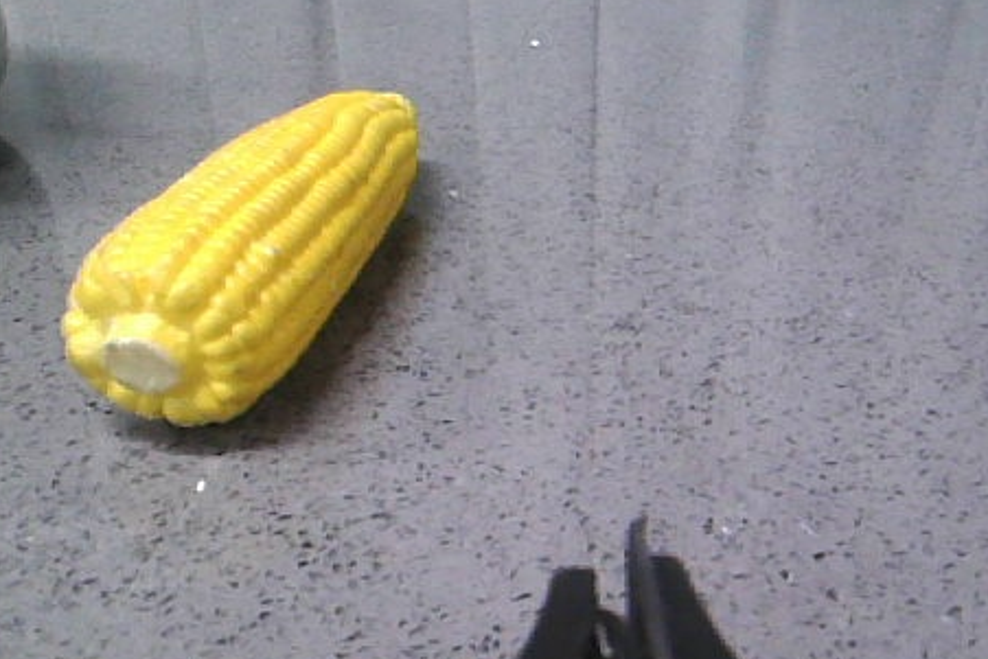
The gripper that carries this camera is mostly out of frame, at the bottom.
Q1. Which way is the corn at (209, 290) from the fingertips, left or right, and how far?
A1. Roughly 8.9cm left for the corn at (209, 290).

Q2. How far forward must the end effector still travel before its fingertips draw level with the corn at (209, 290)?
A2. About 12.6cm along the axis.

